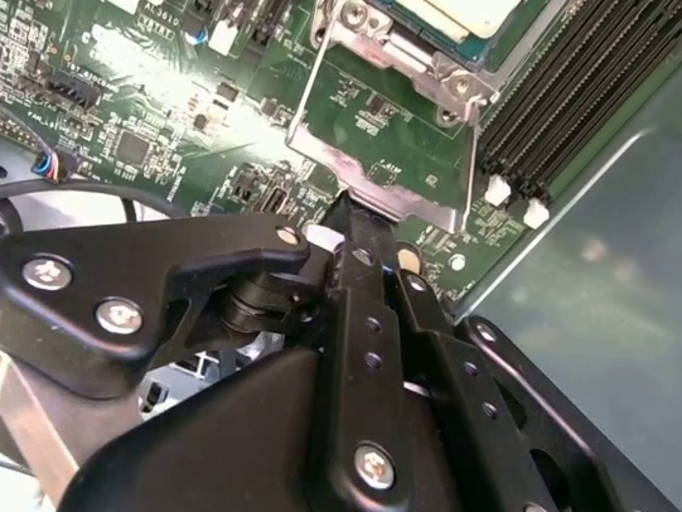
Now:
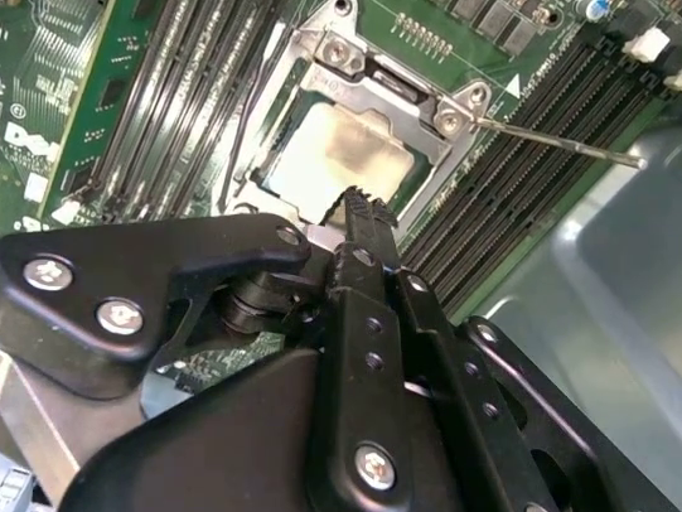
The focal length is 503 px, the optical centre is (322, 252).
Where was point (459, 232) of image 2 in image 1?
[595, 46]
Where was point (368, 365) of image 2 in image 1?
on the gripper
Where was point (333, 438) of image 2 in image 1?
on the gripper
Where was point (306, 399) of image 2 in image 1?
on the gripper
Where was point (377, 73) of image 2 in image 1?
out of view
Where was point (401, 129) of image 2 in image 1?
out of view
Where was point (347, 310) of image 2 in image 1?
on the gripper
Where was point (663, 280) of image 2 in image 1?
out of view
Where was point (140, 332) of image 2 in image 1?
on the gripper
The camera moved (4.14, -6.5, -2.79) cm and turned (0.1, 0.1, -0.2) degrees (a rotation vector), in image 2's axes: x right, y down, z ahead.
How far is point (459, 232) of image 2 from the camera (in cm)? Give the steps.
Same point in image 1: (595, 46)
Lens distortion: small
Without the rotation = (595, 46) rotated by (-0.1, -0.1, 0.2) degrees = (594, 48)
Parallax in y = 48 - 232 = -184 px
Pixels from centre = 48 - 252 = -204 px
Depth = (focal length * move down - pixels from centre * move ahead) / parallax = (503 * (-6.5) - (-204) * (-2.79)) / (-184) = (-3269.5 - 569.16) / (-184) = -3838.66 / (-184) = 20.9 cm
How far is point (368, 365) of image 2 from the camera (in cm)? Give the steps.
Same point in image 1: it moves with the camera, so can't triangulate
Depth: about 8.1 cm
